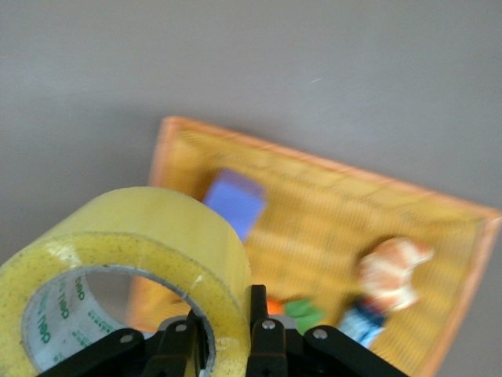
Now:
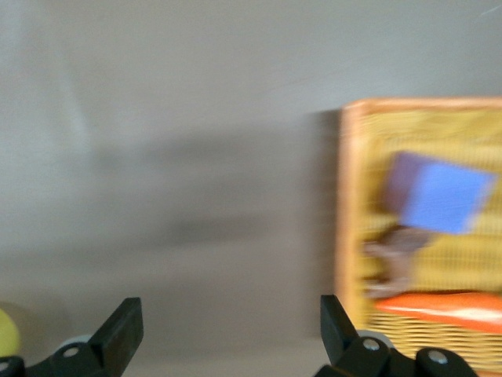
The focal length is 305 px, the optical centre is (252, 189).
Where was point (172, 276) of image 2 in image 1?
[26, 220]
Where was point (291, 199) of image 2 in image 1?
[136, 182]
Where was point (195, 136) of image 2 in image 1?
[69, 107]
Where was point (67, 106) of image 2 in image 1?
out of view
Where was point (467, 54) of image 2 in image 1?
[295, 106]
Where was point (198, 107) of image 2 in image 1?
[76, 84]
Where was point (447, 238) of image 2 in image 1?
[252, 248]
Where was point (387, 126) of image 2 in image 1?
[208, 143]
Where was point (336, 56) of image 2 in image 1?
[195, 77]
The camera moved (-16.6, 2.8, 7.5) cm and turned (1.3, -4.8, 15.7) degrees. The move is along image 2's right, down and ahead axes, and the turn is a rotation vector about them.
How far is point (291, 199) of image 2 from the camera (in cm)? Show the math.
Same point in image 1: (136, 182)
Lens distortion: small
Corrected for the turn = (136, 182) rotated by (-1.3, 4.8, -15.7) degrees = (167, 216)
Shift in x = 167 - 291 = -124 px
Pixels from centre = 167 - 252 = -85 px
Depth = (focal length * move right - pixels from centre * move ahead) / shift = (305 * (-16.6) - (-85) * 7.5) / (-124) = (-5063 - (-637.5)) / (-124) = -4425.5 / (-124) = 35.7 cm
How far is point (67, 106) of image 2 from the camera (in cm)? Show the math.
Same point in image 1: out of view, so can't triangulate
Depth by eye ≈ 35.6 cm
